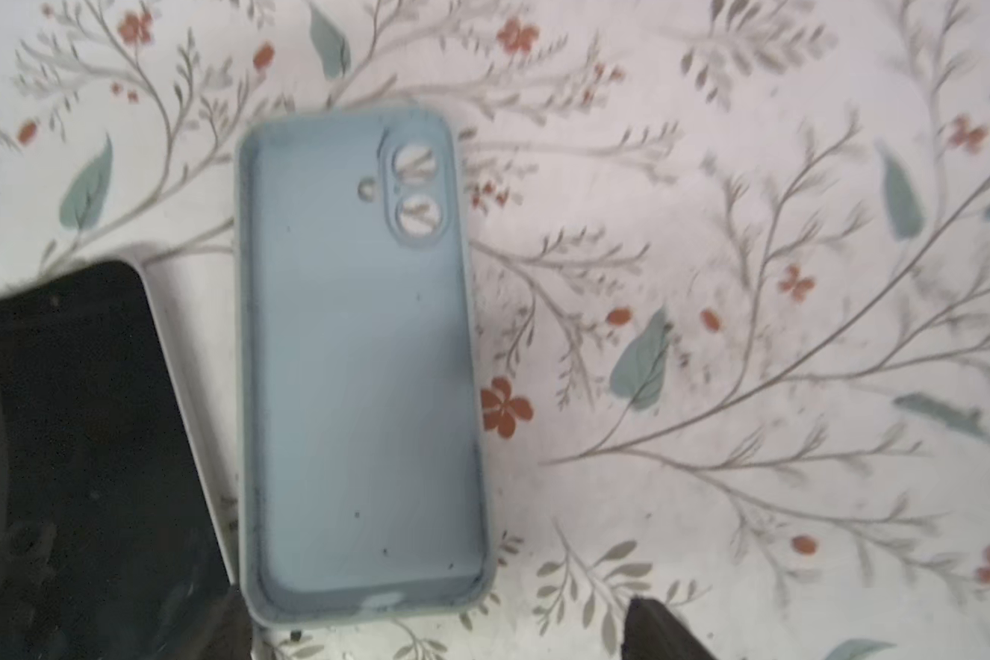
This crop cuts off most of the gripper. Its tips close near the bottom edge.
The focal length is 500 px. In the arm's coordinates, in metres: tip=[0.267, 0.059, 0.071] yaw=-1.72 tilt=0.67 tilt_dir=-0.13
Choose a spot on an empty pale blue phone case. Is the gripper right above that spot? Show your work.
Empty pale blue phone case: at (358, 372)
Where the gripper would land: (437, 559)
Offset right in the picture: about -0.025 m
Offset up in the picture: about 0.055 m
Picture right, in the arm's axes = (cos(yaw), sin(yaw)) = (cos(-1.72), sin(-1.72)) = (-0.149, -0.989)
Picture up, in the arm's axes = (-sin(yaw), cos(yaw)) = (0.989, -0.149)
Move = offset right * picture right + offset up * picture up = -0.025 * (-0.149, -0.989) + 0.055 * (0.989, -0.149) = (0.058, 0.017) m
Goal = tip + move = (0.267, 0.059) + (0.058, 0.017) = (0.325, 0.076) m
Length of the move = sqrt(0.058^2 + 0.017^2) = 0.060 m
Lined up (within 0.02 m)? 0.060 >= 0.02, so no
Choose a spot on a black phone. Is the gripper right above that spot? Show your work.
Black phone: at (76, 497)
Where the gripper would land: (437, 559)
Offset right in the picture: about -0.108 m
Offset up in the picture: about 0.018 m
Picture right, in the arm's axes = (cos(yaw), sin(yaw)) = (cos(-1.72), sin(-1.72)) = (-0.149, -0.989)
Picture up, in the arm's axes = (-sin(yaw), cos(yaw)) = (0.989, -0.149)
Move = offset right * picture right + offset up * picture up = -0.108 * (-0.149, -0.989) + 0.018 * (0.989, -0.149) = (0.034, 0.104) m
Goal = tip + move = (0.267, 0.059) + (0.034, 0.104) = (0.301, 0.163) m
Length of the move = sqrt(0.034^2 + 0.104^2) = 0.109 m
Lined up (within 0.02 m)? 0.109 >= 0.02, so no
